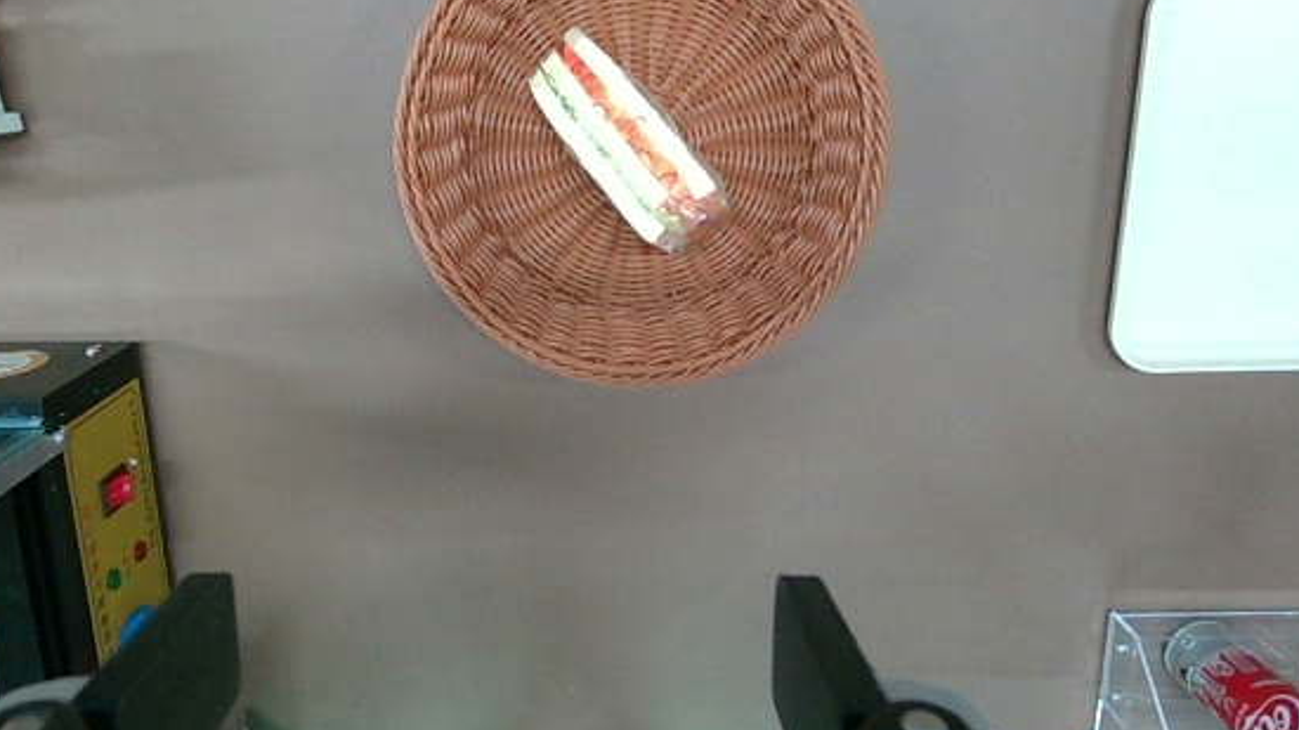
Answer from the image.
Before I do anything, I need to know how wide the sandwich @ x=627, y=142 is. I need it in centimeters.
5.2cm

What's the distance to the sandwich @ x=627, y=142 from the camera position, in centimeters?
50.4cm

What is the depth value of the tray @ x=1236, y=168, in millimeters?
589mm

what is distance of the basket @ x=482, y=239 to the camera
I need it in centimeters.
59.5cm

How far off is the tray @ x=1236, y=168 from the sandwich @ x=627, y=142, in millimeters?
408mm

